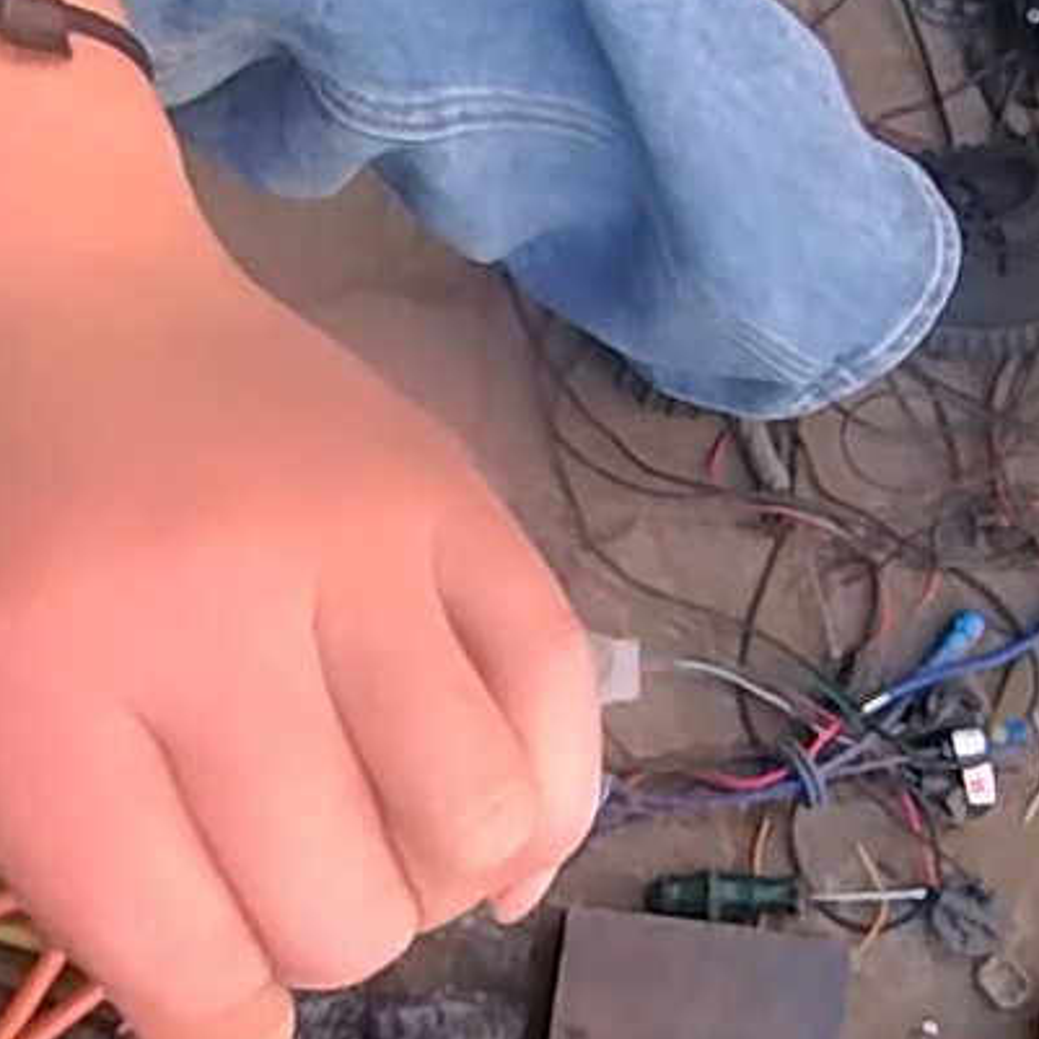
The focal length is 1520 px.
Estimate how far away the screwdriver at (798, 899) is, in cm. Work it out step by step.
Edges: (644, 891), (922, 912)
True span across the view ≈ 12.3 cm
Span in the image = √((922 - 644)² + (912 - 891)²) = 279 px
Depth = focal length · true span / span in the image = 1520 · 12.3 / 279 = 67.0 cm
